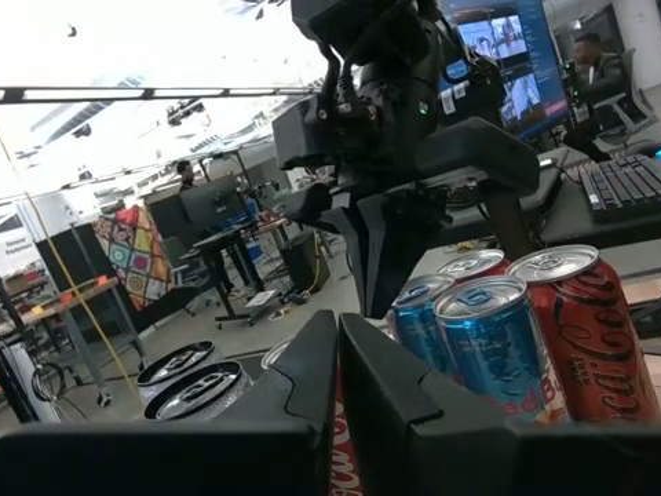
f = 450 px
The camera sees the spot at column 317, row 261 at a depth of 459.0 centimeters.
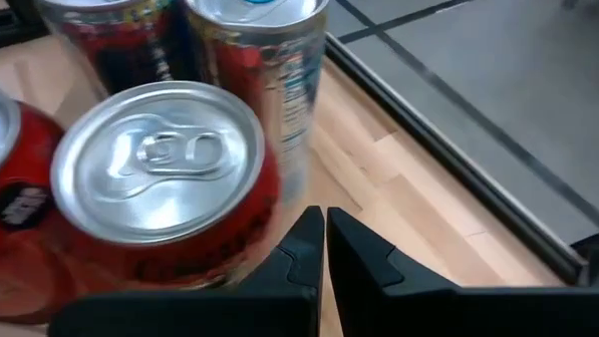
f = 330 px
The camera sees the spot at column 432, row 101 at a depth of 171.2 centimeters.
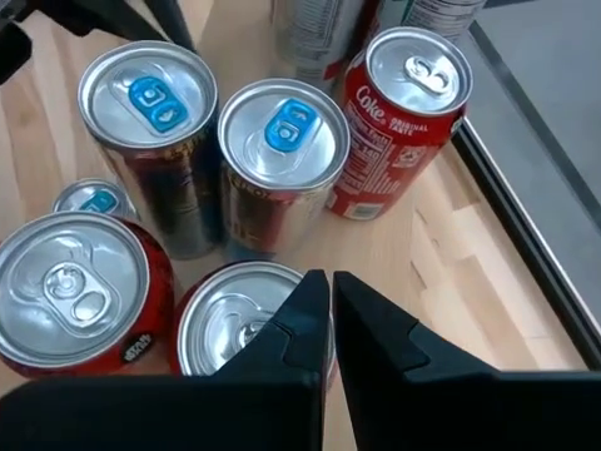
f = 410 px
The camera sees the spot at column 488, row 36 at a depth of 186.3 centimeters.
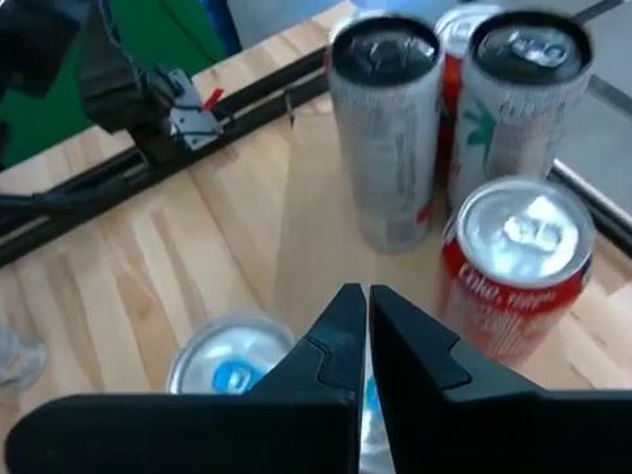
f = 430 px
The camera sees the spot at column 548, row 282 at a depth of 16.5 centimeters.
